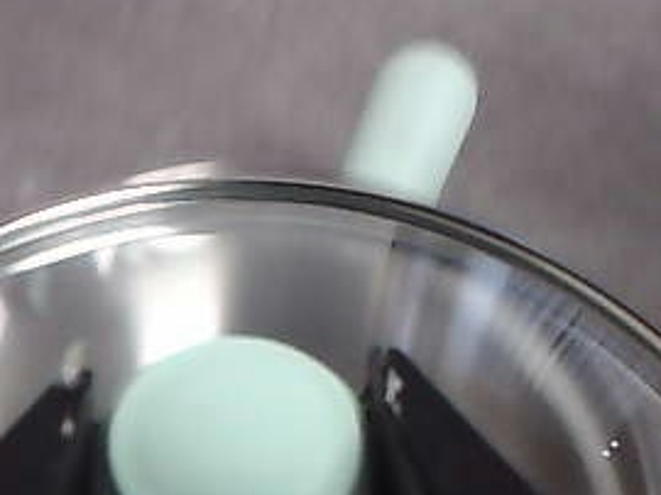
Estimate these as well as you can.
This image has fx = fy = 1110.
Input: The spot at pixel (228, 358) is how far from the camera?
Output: ~5 in
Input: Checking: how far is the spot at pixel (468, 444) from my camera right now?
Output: ~4 in
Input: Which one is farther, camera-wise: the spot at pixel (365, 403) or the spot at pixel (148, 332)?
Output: the spot at pixel (148, 332)
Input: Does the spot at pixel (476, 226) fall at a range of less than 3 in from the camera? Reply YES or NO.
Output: NO
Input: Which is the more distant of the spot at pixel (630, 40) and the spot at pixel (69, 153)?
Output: the spot at pixel (630, 40)
